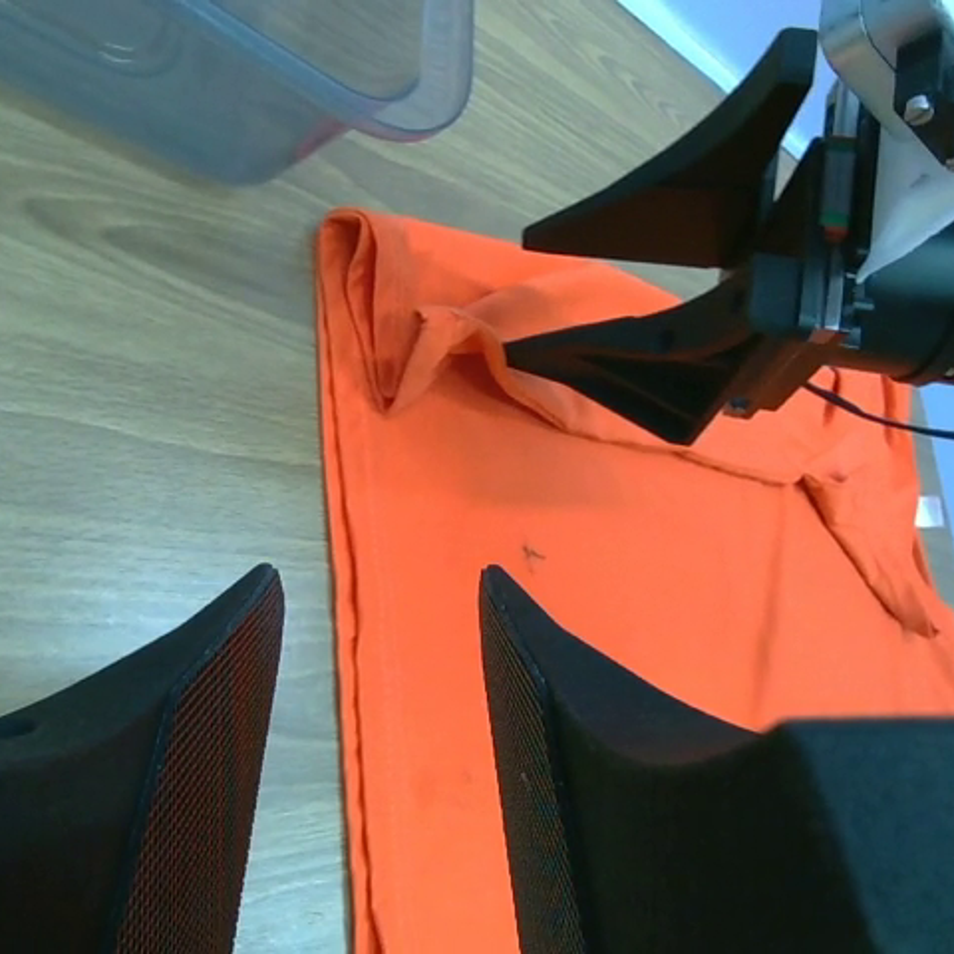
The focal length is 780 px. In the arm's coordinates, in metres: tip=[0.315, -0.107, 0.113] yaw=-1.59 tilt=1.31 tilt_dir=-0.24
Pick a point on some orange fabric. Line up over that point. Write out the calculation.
Orange fabric: at (746, 567)
Going straight down, the gripper lands at: (162, 638)
Error right in the picture ≈ 0.345 m
Error up in the picture ≈ 0.073 m
Picture right, in the arm's axes = (cos(yaw), sin(yaw)) = (cos(-1.59), sin(-1.59)) = (-0.019, -1.000)
Picture up, in the arm's axes = (-sin(yaw), cos(yaw)) = (1.000, -0.019)
Move = error right × picture right + error up × picture up = 0.345 × (-0.019, -1.000) + 0.073 × (1.000, -0.019) = (0.066, -0.346) m
Target = tip + move = (0.315, -0.107) + (0.066, -0.346) = (0.381, -0.453) m
Distance to move = √(0.066² + (-0.346)²) = 0.352 m
Lined up already (within 0.02 m)? 0.352 ≥ 0.02, so no
